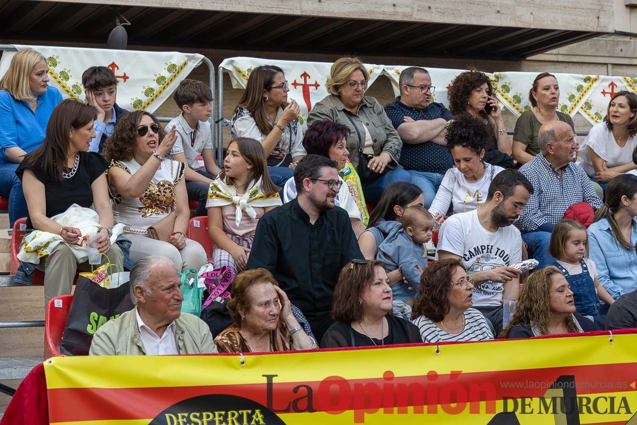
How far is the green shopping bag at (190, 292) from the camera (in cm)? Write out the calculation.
Edges: (192, 269), (194, 314)
True size ≈ 28.3 cm
Size in the image = √((194 − 192)² + (314 − 269)²) = 45 px
Focal length ≈ 1780 px
Depth = focal length × true size ÷ size in the image = 1780 × 28.3 ÷ 45 = 1119.4 cm
